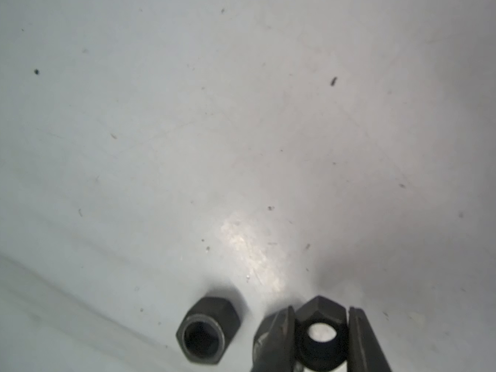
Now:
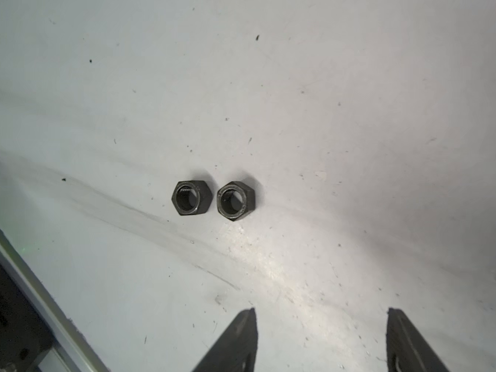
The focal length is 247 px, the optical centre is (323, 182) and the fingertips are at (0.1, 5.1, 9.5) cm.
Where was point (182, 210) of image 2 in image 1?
[194, 356]
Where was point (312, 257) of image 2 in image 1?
out of view
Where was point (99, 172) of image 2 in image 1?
[55, 258]
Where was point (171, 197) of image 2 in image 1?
[176, 331]
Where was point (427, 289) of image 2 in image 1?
out of view
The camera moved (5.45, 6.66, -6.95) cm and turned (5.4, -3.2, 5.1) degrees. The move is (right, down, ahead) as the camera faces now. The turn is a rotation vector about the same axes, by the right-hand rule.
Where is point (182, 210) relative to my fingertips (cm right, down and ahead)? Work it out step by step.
In image 1: (194, 356)
Lens distortion: small
Without the rotation = (194, 356) rotated by (-5.4, 3.2, -5.1) degrees = (220, 399)
Parallax in y = 399 - 210 = 189 px
Pixels from centre = 399 - 182 = 217 px
Depth = (focal length × move down - pixels from centre × move ahead) / parallax = (247 × 6.66 - 217 × (-6.95)) / 189 = (1645.02 - (-1508.15)) / 189 = 3153.17 / 189 = 16.7 cm
Right of the camera ≈ -9.5 cm
Down from the camera ≈ 1.7 cm
From the fingertips = (right, down, depth) - fingertips = (-9.5, 1.7, 16.7) - (0.1, 5.1, 9.5) = (-9.6, -3.4, 7.2) cm
If I closed now, would that point be between the fingertips? no
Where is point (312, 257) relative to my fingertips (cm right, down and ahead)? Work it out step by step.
In image 1: out of view, so can't triangulate
Depth by eye ≈ 17.2 cm
Right of the camera ≈ -0.7 cm
Down from the camera ≈ 4.8 cm
From the fingertips = (right, down, depth) - fingertips = (-0.7, 4.8, 17.2) - (0.1, 5.1, 9.5) = (-0.8, -0.3, 7.7) cm
If I closed now, would that point be between the fingertips? no
